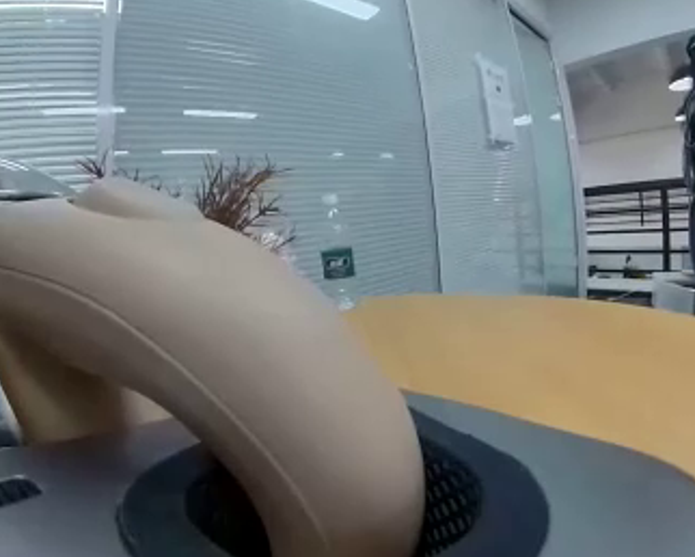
> Is pixel <374, 344> farther from the camera than pixel <318, 484>?
Yep.
> Estimate, in the real 3D scene, the distance from pixel <592, 26> to pixel <501, 238>. A rough figure will do.
231 cm.
> Is pixel <536, 7> at a shallower depth than pixel <275, 456>?
Nope.
> Give the depth of pixel <484, 46> relative to the camera. A rough figure will do.
142 cm.
> Which is farther out, pixel <592, 26> or pixel <501, 238>?
Pixel <592, 26>.
> So how far is pixel <484, 46> from pixel <318, 484>? A rough figure will do.
202 cm.
> Length of the straight line joining pixel <275, 456> and pixel <374, 344>? A rough figure will do.
39 cm.
